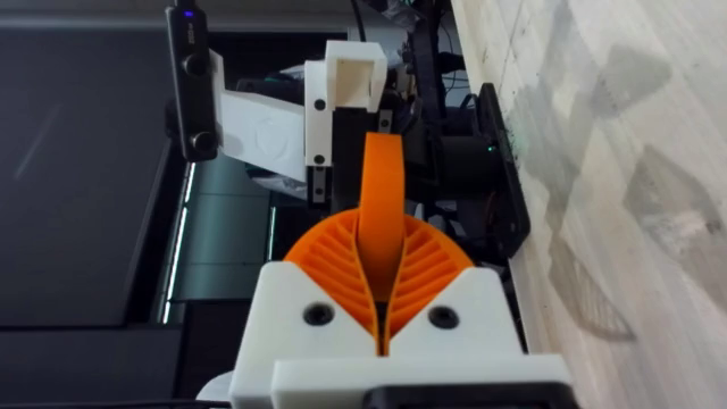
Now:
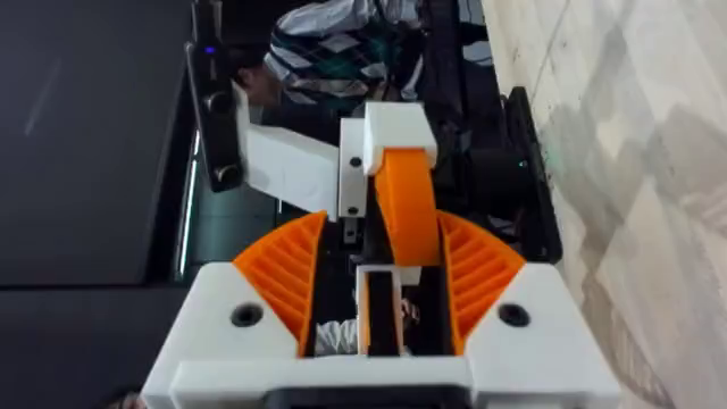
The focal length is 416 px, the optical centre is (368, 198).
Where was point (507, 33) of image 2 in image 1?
[477, 40]
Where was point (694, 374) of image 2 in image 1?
[647, 293]
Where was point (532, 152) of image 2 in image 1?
[500, 138]
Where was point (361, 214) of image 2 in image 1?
[328, 163]
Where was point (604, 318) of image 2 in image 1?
[569, 274]
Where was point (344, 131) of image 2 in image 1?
[307, 77]
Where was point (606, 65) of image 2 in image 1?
[556, 35]
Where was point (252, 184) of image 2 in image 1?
[226, 152]
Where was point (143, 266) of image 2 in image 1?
[124, 306]
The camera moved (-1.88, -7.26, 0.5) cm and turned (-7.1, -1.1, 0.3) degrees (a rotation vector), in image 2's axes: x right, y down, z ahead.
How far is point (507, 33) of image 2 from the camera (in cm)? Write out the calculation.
Same point in image 1: (477, 40)
Lens distortion: small
With the camera's turn undone = (477, 40) rotated by (7.1, 1.1, -0.3) degrees = (491, -24)
Parallax in y = -24 - 33 = -57 px
Pixels from centre = -24 - 198 = -222 px
Depth = (focal length * move down - pixels from centre * move ahead) / parallax = (416 * (-7.26) - (-222) * 0.5) / (-57) = (-3020.16 - (-111)) / (-57) = -2909.16 / (-57) = 51.0 cm
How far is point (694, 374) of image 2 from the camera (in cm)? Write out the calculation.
Same point in image 1: (647, 293)
Lens distortion: small
With the camera's turn undone = (647, 293) rotated by (7.1, 1.1, -0.3) degrees = (653, 239)
Parallax in y = 239 - 374 = -135 px
Pixels from centre = 239 - 198 = 41 px
Depth = (focal length * move down - pixels from centre * move ahead) / parallax = (416 * (-7.26) - 41 * 0.5) / (-135) = (-3020.16 - 20.5) / (-135) = -3040.66 / (-135) = 22.5 cm
